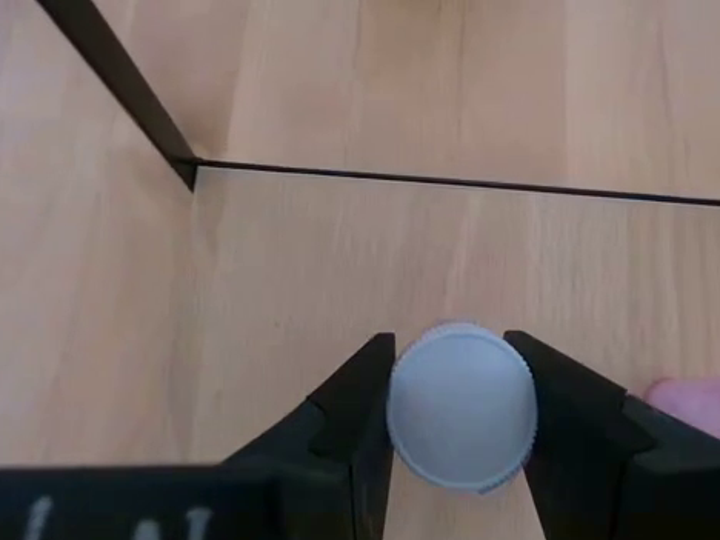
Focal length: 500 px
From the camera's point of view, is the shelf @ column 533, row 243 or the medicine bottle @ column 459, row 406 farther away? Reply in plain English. Comparing the medicine bottle @ column 459, row 406 with the shelf @ column 533, row 243, the object at greater depth is the shelf.
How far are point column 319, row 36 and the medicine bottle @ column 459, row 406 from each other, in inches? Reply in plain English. The real-world distance between point column 319, row 36 and the medicine bottle @ column 459, row 406 is approximately 7.4in.
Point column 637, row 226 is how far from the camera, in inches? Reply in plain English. The image puts point column 637, row 226 at a depth of 6.1in.
